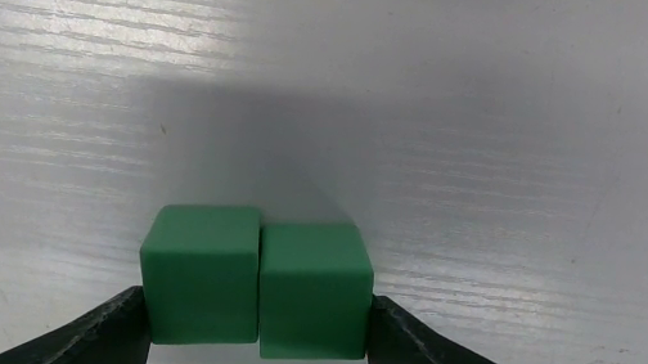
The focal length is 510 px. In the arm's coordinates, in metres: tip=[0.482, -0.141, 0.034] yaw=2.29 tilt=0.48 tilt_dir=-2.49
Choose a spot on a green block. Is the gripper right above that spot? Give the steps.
Green block: at (201, 250)
Where the gripper would land: (255, 301)
Gap right in the image ≈ -0.013 m
Gap up in the image ≈ 0.023 m
Image right, in the arm's axes = (cos(yaw), sin(yaw)) = (cos(2.29), sin(2.29)) = (-0.659, 0.752)
Image up, in the arm's axes = (-sin(yaw), cos(yaw)) = (-0.752, -0.659)
Move = gap right × image right + gap up × image up = -0.013 × (-0.659, 0.752) + 0.023 × (-0.752, -0.659) = (-0.009, -0.025) m
Goal = tip + move = (0.482, -0.141) + (-0.009, -0.025) = (0.473, -0.166) m
Length of the move = √((-0.009)² + (-0.025)²) = 0.027 m
Lined up (within 0.02 m)? 0.027 ≥ 0.02, so no
